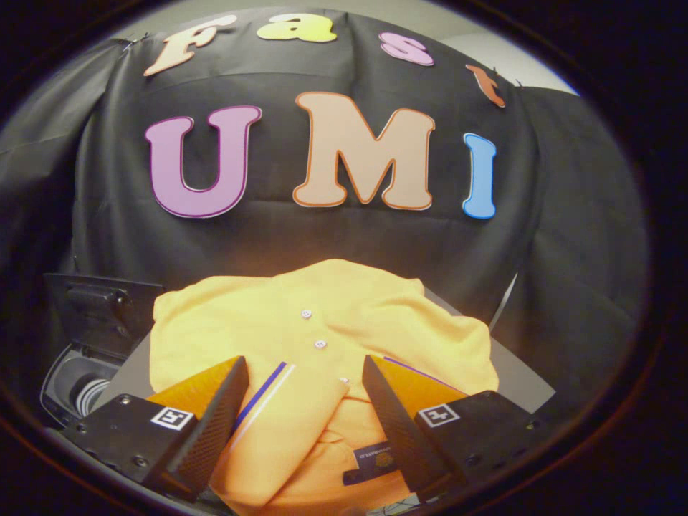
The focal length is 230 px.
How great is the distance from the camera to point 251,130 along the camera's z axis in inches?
15.81

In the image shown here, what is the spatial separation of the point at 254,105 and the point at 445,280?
2.354ft

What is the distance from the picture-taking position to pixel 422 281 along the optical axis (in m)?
0.64

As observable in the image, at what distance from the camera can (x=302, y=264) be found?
0.55 m

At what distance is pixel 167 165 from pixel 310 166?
343mm

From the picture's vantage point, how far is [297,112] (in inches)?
15.86

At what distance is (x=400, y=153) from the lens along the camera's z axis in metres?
0.47

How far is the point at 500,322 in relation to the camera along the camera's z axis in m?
0.78

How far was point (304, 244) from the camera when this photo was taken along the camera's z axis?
52.8 cm

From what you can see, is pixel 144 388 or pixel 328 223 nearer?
pixel 144 388

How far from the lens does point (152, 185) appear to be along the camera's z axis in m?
0.40

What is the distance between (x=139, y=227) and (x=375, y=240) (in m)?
0.61

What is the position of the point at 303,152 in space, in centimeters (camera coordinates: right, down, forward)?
(-7.7, -25.6, 44.2)

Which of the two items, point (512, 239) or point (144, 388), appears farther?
point (512, 239)

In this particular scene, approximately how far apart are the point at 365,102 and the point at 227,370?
589 millimetres

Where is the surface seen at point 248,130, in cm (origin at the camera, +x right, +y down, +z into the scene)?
(-18.9, -31.5, 39.9)

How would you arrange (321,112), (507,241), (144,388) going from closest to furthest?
(144,388) < (321,112) < (507,241)

